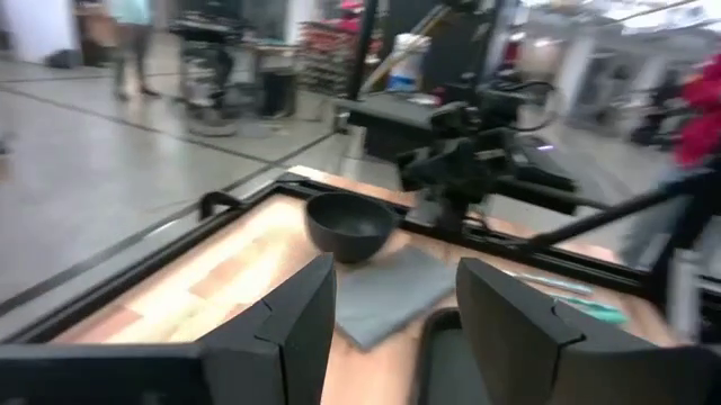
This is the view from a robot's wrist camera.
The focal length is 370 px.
Is the camera more than 100cm away from the point at [504, 143]?
a. No b. Yes
a.
Report the point-to-point distance between the point at [522, 98] and the point at [544, 348].
a. 28.9cm b. 54.6cm
b.
Where along the depth axis is the point at [194, 86], counting from the camera?
a. 280.5cm b. 403.5cm c. 580.3cm d. 834.7cm
b.
Which of the point at [323, 262] and the point at [448, 152] is the camera farther from?
a. the point at [448, 152] b. the point at [323, 262]
a.
Work out how far the point at [522, 98] is from the camera's viewpoint.
a. 89.7cm b. 53.5cm c. 32.0cm
b.
Any idea how far the point at [451, 177] is from the point at [504, 143]?
a. 8.2cm b. 16.5cm c. 33.3cm
a.
depth check: the point at [544, 348] beyond the point at [451, 177]?
a. Yes b. No
b.
